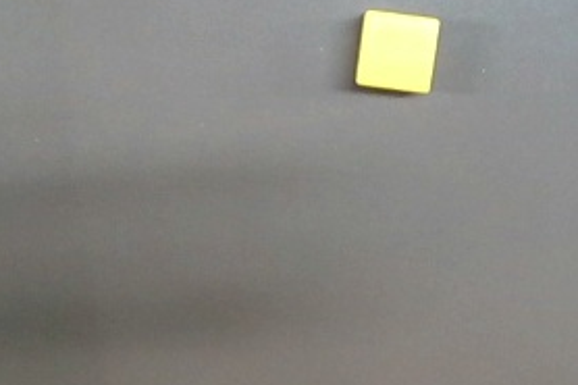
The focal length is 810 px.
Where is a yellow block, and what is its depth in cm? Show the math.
Location: (396, 57)
Opposite edges: (392, 90), (402, 14)
Size in the image = √((402 − 392)² + (90 − 14)²) = 77 px
True size ≈ 5.1 cm
Distance = focal length × true size ÷ size in the image = 810 × 5.1 ÷ 77 = 53.6 cm
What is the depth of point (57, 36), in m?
0.589
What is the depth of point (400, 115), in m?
0.596
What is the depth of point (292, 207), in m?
0.614
